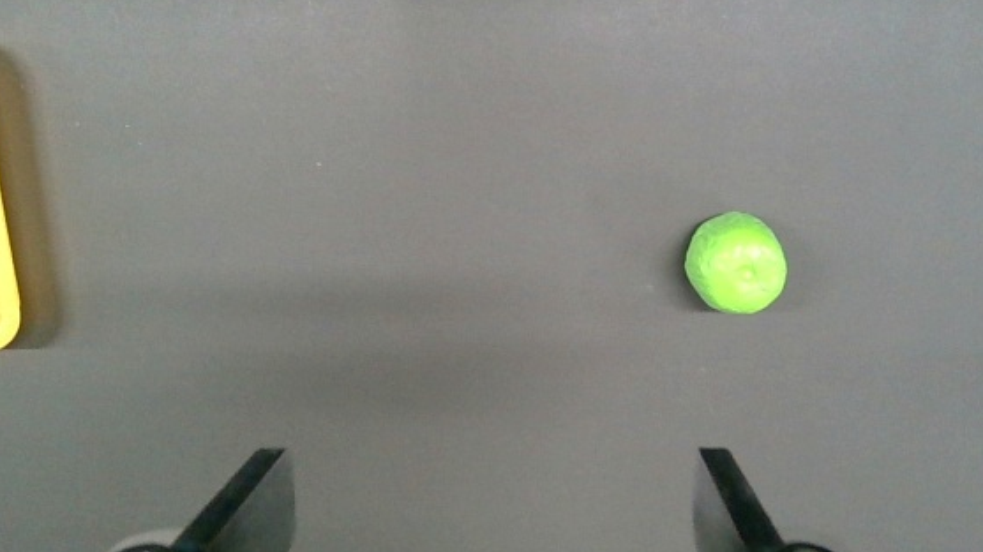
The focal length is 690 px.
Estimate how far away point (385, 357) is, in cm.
59.4
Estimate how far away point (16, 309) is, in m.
0.574
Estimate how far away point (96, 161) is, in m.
0.571
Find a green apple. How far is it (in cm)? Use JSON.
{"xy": [735, 261], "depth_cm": 49.6}
